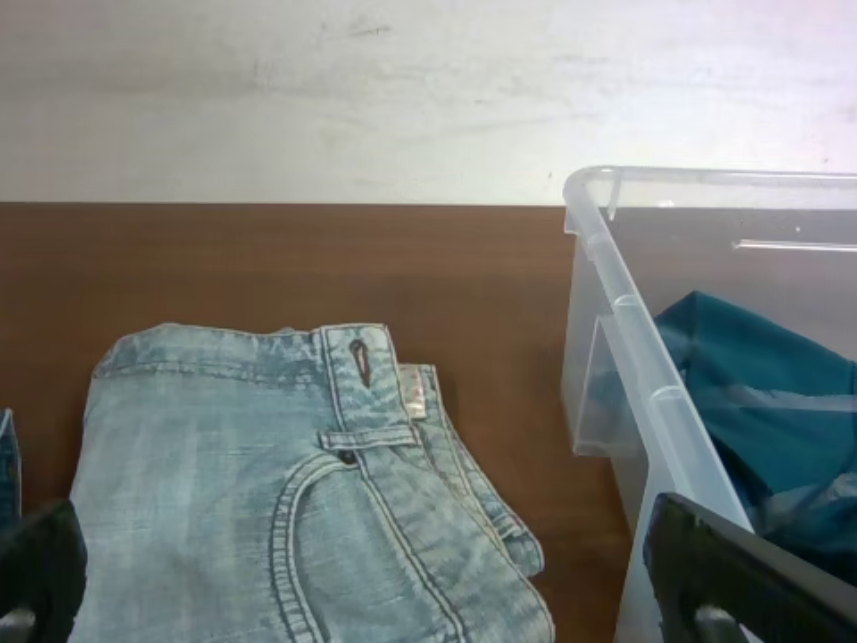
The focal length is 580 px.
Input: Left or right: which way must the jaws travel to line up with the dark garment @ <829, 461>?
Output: From what I can see, right.
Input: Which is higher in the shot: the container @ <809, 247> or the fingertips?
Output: The container @ <809, 247> is higher in the shot.
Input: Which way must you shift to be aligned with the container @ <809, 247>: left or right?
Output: That's right.
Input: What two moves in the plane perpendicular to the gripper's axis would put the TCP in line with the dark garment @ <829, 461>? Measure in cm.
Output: It's 18.0 cm right and 7.5 cm down in the gripper's frame.
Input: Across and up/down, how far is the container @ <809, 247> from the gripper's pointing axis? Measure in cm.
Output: The alignment correction needed for the container @ <809, 247> in gripper coordinates is 24.5 cm right and 3.0 cm down.
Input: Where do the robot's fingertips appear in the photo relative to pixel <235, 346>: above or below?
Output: The robot's fingertips appear below pixel <235, 346> in the photo.
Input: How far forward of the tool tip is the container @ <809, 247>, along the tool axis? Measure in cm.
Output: 23.5 cm more.
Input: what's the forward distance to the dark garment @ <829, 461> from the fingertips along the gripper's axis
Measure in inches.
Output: The dark garment @ <829, 461> is 4.2 in ahead.
